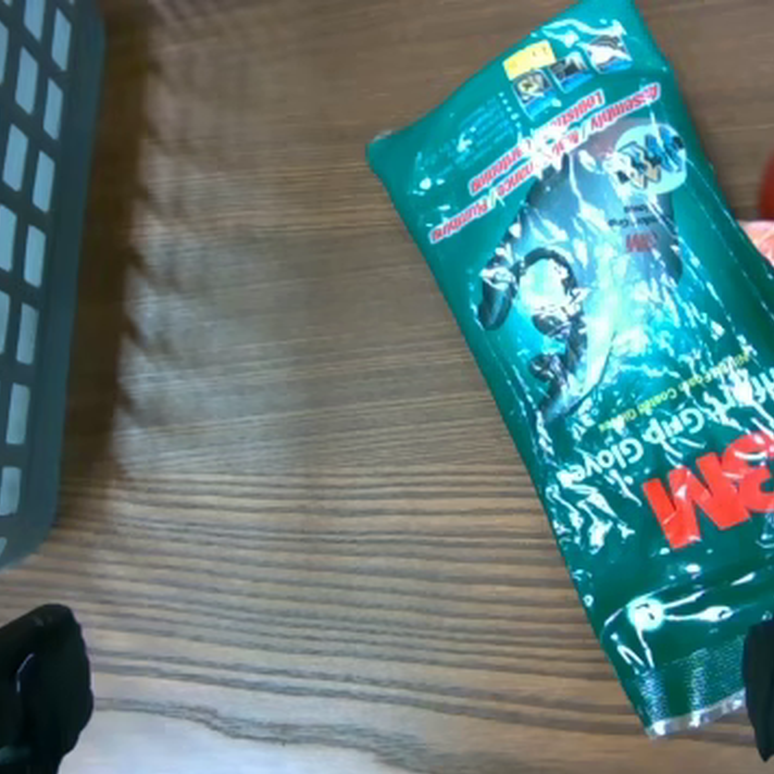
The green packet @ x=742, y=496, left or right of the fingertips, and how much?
right 121 millimetres
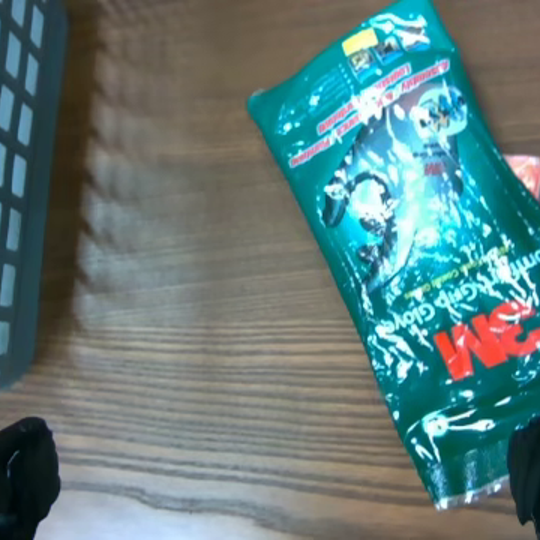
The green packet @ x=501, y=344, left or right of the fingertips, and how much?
right 119 millimetres
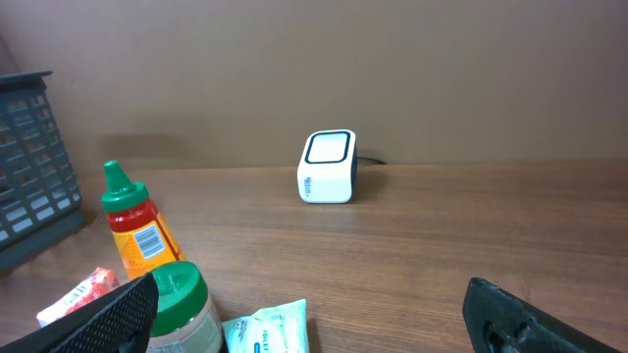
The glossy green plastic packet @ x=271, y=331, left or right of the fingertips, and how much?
left 35 millimetres
